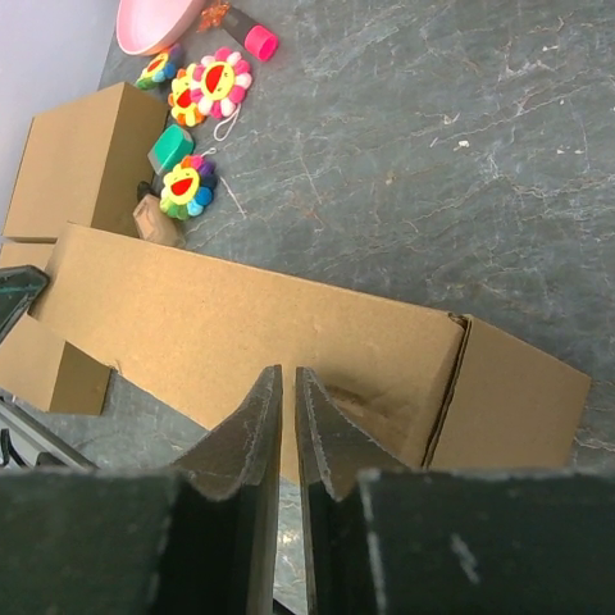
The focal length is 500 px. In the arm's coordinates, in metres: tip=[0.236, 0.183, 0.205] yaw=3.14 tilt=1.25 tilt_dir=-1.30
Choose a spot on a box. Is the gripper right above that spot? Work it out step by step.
Box: at (236, 335)
Going straight down, the gripper lands at: (501, 415)
Offset right in the picture ≈ -0.031 m
Offset up in the picture ≈ 0.019 m
Picture right, in the arm's axes = (cos(yaw), sin(yaw)) = (cos(3.14), sin(3.14)) = (-1.000, 0.002)
Picture up, in the arm's axes = (-sin(yaw), cos(yaw)) = (-0.002, -1.000)
Move = offset right · picture right + offset up · picture up = -0.031 · (-1.000, 0.002) + 0.019 · (-0.002, -1.000) = (0.031, -0.019) m
Goal = tip + move = (0.236, 0.183) + (0.031, -0.019) = (0.267, 0.164) m
Length of the move = √(0.031² + (-0.019)²) = 0.036 m
Lined up (within 0.02 m)? 0.036 ≥ 0.02, so no
